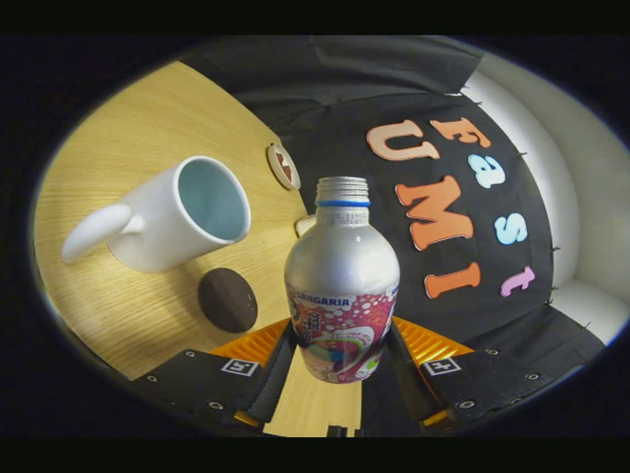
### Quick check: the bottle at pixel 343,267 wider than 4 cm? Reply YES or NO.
YES

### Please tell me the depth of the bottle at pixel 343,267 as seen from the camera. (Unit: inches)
It's 4.0 in away.

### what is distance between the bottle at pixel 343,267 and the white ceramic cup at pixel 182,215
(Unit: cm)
Approximately 9.5 cm.

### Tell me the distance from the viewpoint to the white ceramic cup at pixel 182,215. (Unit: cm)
That's 9.5 cm.

